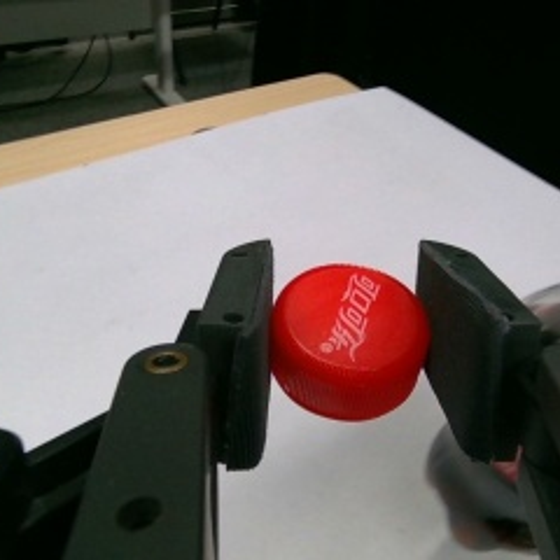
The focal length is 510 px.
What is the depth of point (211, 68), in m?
1.926
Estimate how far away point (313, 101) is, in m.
0.595
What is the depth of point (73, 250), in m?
0.373
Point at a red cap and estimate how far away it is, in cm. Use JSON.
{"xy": [348, 339], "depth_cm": 9.6}
